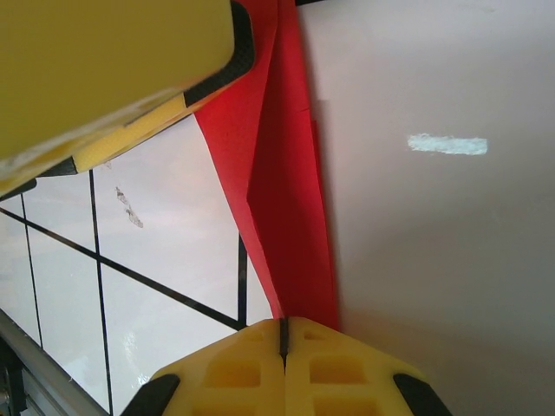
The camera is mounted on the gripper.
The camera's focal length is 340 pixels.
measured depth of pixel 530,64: 6.2 centimetres
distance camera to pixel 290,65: 8.6 centimetres
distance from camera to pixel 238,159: 9.8 centimetres
